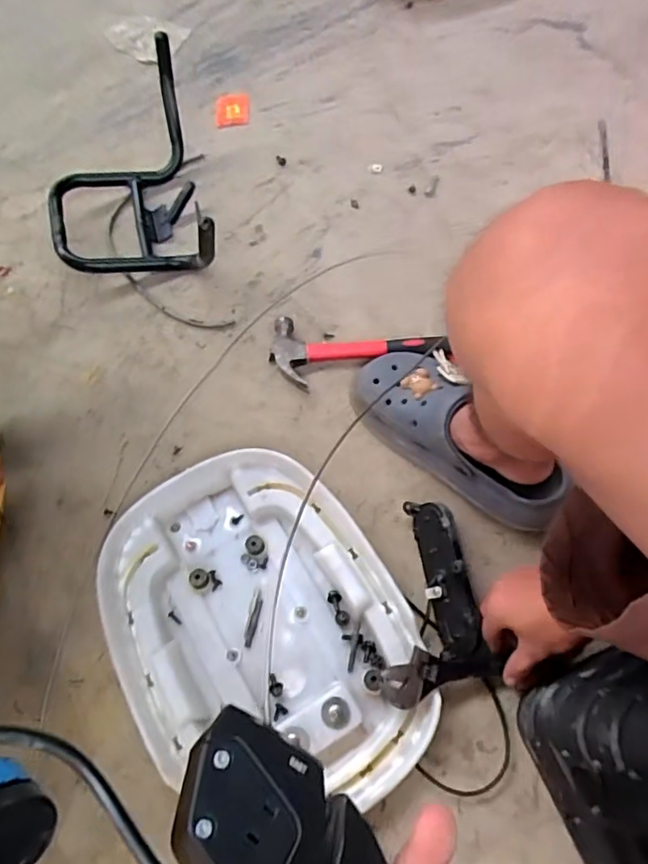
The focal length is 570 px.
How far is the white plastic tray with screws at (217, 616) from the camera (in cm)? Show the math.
Endpoints: (178, 473), (178, 790)
Real span ≈ 32.0 cm
Span in the image = 790 − 473 = 317 px
Depth = focal length × real span ÷ span in the image = 570 × 32.0 ÷ 317 = 57.5 cm
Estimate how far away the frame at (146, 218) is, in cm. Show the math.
Endpoints: (158, 30), (158, 273)
Real span ≈ 32.4 cm
Span in the image = 273 − 30 = 243 px
Depth = focal length × real span ÷ span in the image = 570 × 32.4 ÷ 243 = 76.0 cm
